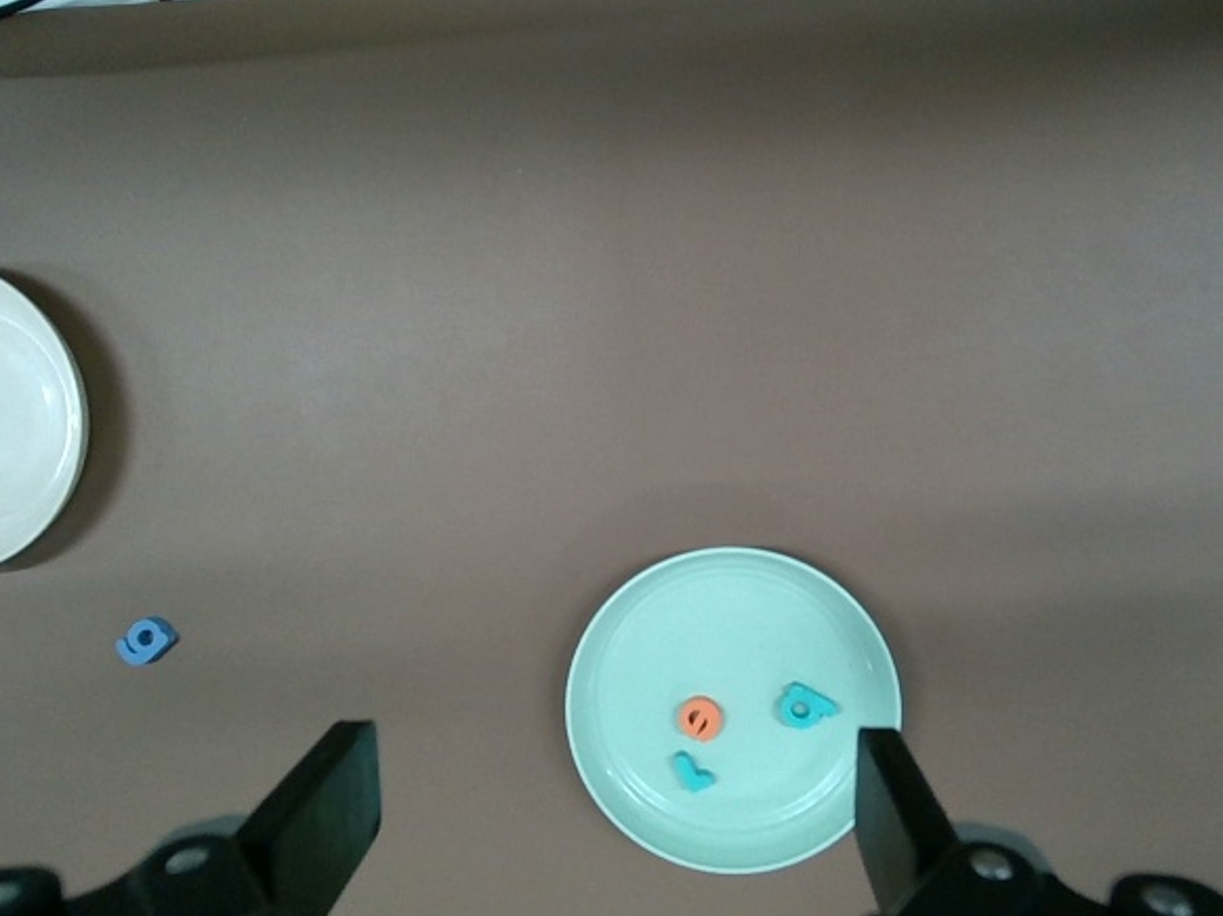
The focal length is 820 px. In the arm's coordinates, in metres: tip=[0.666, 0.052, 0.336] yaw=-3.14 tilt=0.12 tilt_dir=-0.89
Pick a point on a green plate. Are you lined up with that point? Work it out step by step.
Green plate: pixel (641, 669)
Going straight down, the gripper lands at: (696, 532)
Error right in the image ≈ -0.034 m
Error up in the image ≈ -0.084 m
Image right, in the arm's axes = (cos(yaw), sin(yaw)) = (cos(-3.14), sin(-3.14)) = (-1.000, -0.002)
Image up, in the arm's axes = (-sin(yaw), cos(yaw)) = (0.002, -1.000)
Move = error right × image right + error up × image up = -0.034 × (-1.000, -0.002) + (-0.084) × (0.002, -1.000) = (0.034, 0.084) m
New position = tip + move = (0.666, 0.052) + (0.034, 0.084) = (0.700, 0.136) m
Length of the move = √(0.034² + 0.084²) = 0.091 m
Lined up (within 0.02 m)? 0.091 ≥ 0.02, so no
